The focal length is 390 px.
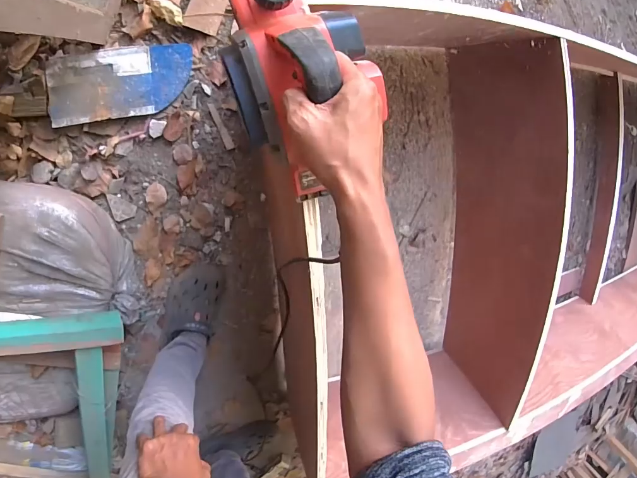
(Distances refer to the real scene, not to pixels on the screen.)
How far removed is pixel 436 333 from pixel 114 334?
3.227 ft

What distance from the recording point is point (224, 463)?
98.0 centimetres

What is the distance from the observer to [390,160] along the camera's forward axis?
96.4 centimetres

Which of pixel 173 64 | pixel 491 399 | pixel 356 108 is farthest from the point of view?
pixel 491 399

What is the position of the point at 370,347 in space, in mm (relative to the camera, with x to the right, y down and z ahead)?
(46, 87, 310)

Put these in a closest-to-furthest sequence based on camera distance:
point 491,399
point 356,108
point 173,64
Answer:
point 356,108, point 173,64, point 491,399

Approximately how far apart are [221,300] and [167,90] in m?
0.537

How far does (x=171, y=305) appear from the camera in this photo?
0.909 meters

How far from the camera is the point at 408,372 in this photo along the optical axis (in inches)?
12.13

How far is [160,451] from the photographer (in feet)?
1.453

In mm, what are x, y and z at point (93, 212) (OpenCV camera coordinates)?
(-447, -59, 684)

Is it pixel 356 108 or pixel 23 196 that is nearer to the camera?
pixel 356 108

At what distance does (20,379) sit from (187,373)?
0.386 m

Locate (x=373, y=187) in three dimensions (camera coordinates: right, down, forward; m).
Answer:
(0.045, -0.040, 0.306)

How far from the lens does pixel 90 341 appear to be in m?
0.575

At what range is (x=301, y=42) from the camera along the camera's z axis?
0.294 metres

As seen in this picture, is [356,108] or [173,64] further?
[173,64]

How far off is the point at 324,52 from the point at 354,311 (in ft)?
0.692

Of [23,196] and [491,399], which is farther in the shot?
[491,399]

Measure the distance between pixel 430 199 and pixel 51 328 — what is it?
954mm

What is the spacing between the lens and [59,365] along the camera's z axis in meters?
0.636

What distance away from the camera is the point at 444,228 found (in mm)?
1094

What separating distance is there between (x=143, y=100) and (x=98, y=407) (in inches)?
25.95
